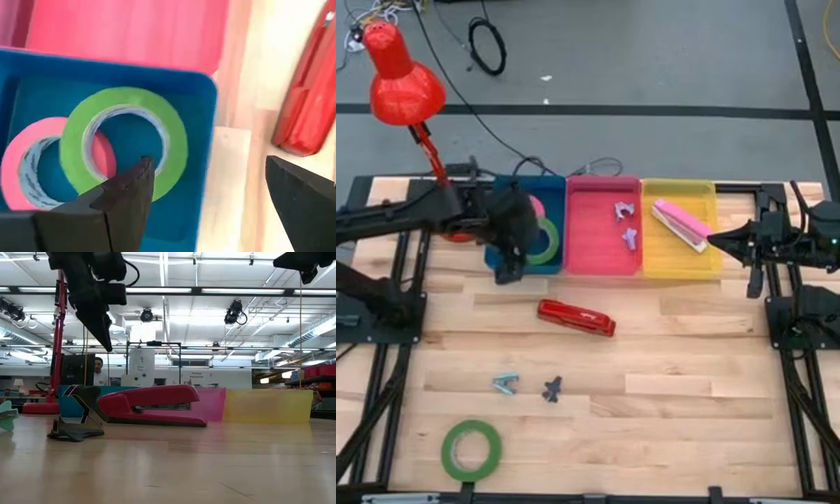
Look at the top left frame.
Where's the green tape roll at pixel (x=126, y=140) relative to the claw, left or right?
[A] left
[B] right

A

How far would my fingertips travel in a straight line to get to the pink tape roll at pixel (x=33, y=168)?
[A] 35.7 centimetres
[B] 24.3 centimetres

B

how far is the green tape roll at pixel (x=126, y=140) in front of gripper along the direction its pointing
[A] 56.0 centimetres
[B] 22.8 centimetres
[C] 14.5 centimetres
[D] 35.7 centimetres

C

